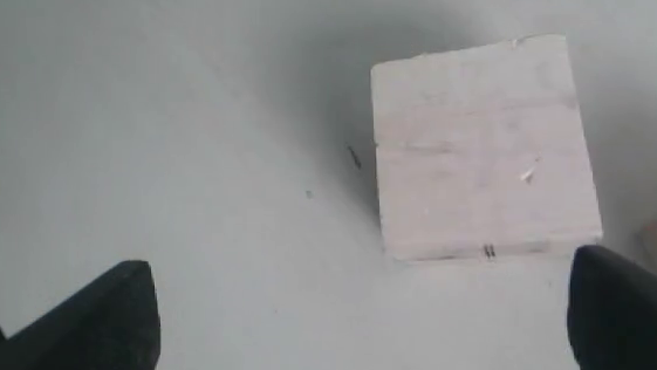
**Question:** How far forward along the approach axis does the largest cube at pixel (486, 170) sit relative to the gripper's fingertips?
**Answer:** 10.1 cm

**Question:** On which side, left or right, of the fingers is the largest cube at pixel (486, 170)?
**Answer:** Right

